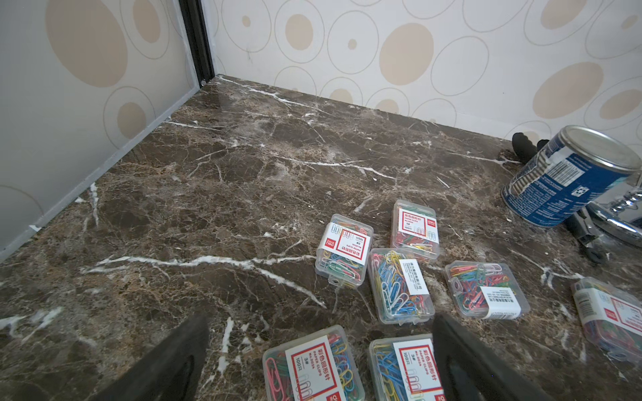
**what in-plane offset gets the end effector aligned with the can in the wrist cam view
A) 32.4 centimeters to the left and 0.2 centimeters up B) 32.4 centimeters to the right and 0.2 centimeters up**
B

**How far is the can in front of your fingers, counting only the direction they point?
A) 30.9 centimeters B) 20.0 centimeters**
B

